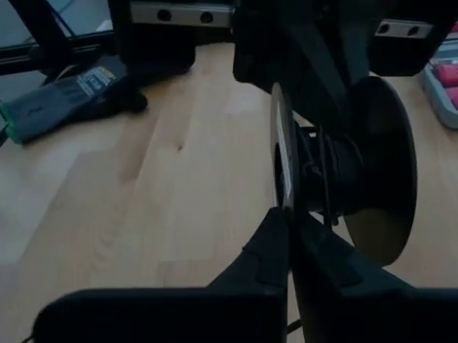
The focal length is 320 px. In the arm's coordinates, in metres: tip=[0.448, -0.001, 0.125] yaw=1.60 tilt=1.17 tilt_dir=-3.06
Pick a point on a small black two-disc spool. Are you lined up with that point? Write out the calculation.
Small black two-disc spool: pixel (346, 171)
Where the gripper would land if it went straight down: (289, 222)
Offset right in the image ≈ 0.023 m
Offset up in the image ≈ 0.017 m
Image right, in the arm's axes = (cos(yaw), sin(yaw)) = (cos(1.60), sin(1.60)) = (-0.029, 1.000)
Image up, in the arm's axes = (-sin(yaw), cos(yaw)) = (-1.000, -0.029)
Move = offset right × image right + offset up × image up = 0.023 × (-0.029, 1.000) + 0.017 × (-1.000, -0.029) = (-0.018, 0.023) m
Target = tip + move = (0.448, -0.001) + (-0.018, 0.023) = (0.430, 0.022) m
Length of the move = √((-0.018)² + 0.023²) = 0.029 m
Lined up (within 0.02 m)? 0.029 ≥ 0.02, so no
